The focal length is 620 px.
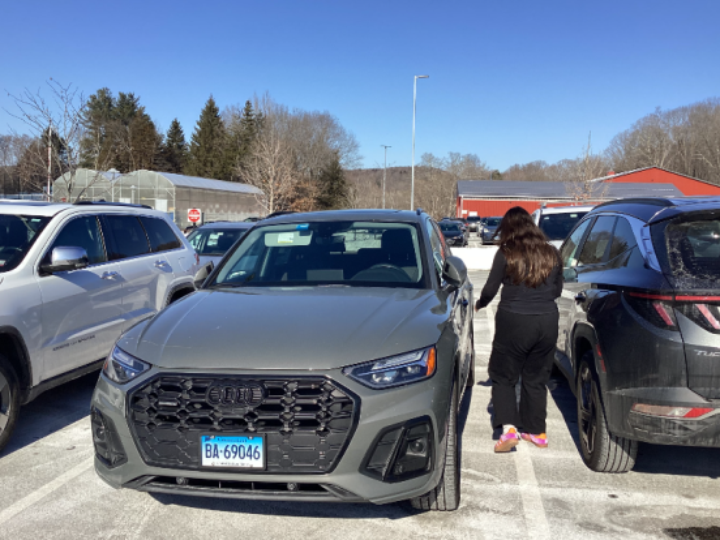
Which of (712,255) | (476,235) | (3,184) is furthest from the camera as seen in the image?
(3,184)

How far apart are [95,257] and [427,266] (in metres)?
3.27

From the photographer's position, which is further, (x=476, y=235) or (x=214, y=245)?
(x=476, y=235)

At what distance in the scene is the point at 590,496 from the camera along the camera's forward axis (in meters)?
3.75

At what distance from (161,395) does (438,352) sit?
1.40 m

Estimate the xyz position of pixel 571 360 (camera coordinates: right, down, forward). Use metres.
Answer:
(1.63, 0.70, 4.79)

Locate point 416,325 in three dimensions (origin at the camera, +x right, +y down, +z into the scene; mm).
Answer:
(305, 298, 3346)

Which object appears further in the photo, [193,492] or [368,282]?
[368,282]

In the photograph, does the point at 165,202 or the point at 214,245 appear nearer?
the point at 214,245

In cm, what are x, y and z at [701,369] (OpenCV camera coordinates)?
(177, 52, 323)

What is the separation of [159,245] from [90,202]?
923mm

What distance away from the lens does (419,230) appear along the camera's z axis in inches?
187

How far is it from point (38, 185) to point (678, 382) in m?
25.0

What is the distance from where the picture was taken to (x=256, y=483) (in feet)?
9.52

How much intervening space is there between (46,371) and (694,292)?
448cm

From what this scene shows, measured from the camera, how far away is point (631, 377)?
3.46 metres

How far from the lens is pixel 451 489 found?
3415 mm

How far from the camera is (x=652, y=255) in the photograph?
3.62 metres

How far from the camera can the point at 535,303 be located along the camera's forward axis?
432 centimetres

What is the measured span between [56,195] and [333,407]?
131ft

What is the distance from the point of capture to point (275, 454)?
2.87 m

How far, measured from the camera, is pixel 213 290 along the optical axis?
170 inches

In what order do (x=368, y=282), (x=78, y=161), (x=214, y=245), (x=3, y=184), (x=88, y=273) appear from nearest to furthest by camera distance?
(x=368, y=282) < (x=88, y=273) < (x=214, y=245) < (x=78, y=161) < (x=3, y=184)
